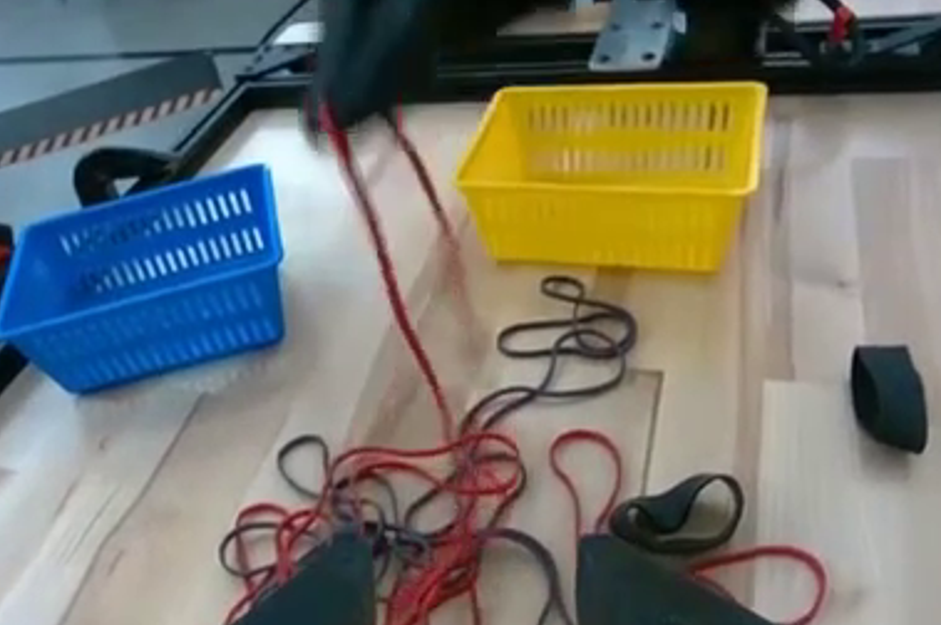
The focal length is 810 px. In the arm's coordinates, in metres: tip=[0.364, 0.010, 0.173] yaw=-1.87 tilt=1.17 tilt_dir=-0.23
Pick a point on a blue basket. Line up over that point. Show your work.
Blue basket: pixel (145, 266)
Spot straight below the gripper: below the image
Gap right in the image ≈ -0.199 m
Gap up in the image ≈ 0.363 m
Image right, in the arm's axes = (cos(yaw), sin(yaw)) = (cos(-1.87), sin(-1.87)) = (-0.295, -0.956)
Image up, in the arm's axes = (-sin(yaw), cos(yaw)) = (0.956, -0.295)
Move = gap right × image right + gap up × image up = -0.199 × (-0.295, -0.956) + 0.363 × (0.956, -0.295) = (0.406, 0.083) m
Goal = tip + move = (0.364, 0.010) + (0.406, 0.083) = (0.770, 0.093) m
Distance to move = √(0.406² + 0.083²) = 0.414 m
Already lined up (within 0.02 m)? 0.414 ≥ 0.02, so no
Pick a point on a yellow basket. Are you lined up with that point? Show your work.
Yellow basket: pixel (614, 194)
Spot straight below the gripper: below the image
Gap right in the image ≈ 0.076 m
Gap up in the image ≈ 0.301 m
Image right, in the arm's axes = (cos(yaw), sin(yaw)) = (cos(-1.87), sin(-1.87)) = (-0.295, -0.956)
Image up, in the arm's axes = (-sin(yaw), cos(yaw)) = (0.956, -0.295)
Move = gap right × image right + gap up × image up = 0.076 × (-0.295, -0.956) + 0.301 × (0.956, -0.295) = (0.265, -0.161) m
Goal = tip + move = (0.364, 0.010) + (0.265, -0.161) = (0.629, -0.151) m
Distance to move = √(0.265² + (-0.161)²) = 0.310 m
Lined up (within 0.02 m)? 0.310 ≥ 0.02, so no
